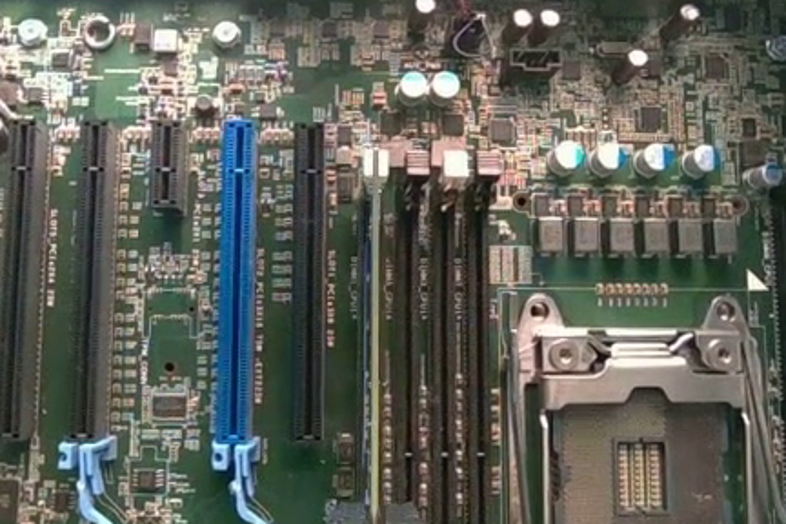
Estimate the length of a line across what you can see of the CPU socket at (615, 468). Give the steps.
Actual size ≈ 7.8 cm
Edges: (506, 466), (774, 472)
Apparent size = √((774 - 506)² + (472 - 466)²) = 268 px
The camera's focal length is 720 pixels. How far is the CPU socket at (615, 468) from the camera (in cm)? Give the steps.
Depth = focal length · actual size / apparent size = 720 · 7.8 / 268 = 21.0 cm
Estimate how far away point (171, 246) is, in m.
0.21
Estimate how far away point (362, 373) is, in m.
0.21
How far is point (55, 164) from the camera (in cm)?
21.2
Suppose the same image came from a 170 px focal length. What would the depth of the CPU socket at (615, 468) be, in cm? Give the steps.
Depth = focal length · actual size / apparent size = 170 · 7.8 / 268 = 4.9 cm
